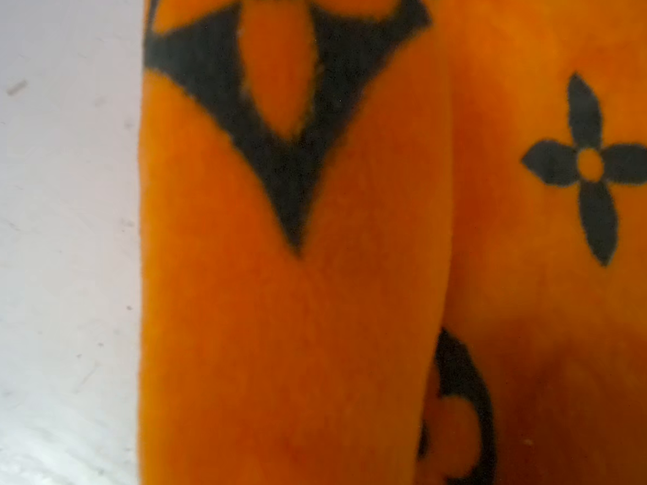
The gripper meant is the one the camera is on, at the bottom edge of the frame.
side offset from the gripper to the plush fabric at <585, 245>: Right by 9.7 centimetres
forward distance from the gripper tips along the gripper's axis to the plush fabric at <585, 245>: 4.4 centimetres
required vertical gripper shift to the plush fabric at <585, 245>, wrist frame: Up by 4.1 centimetres
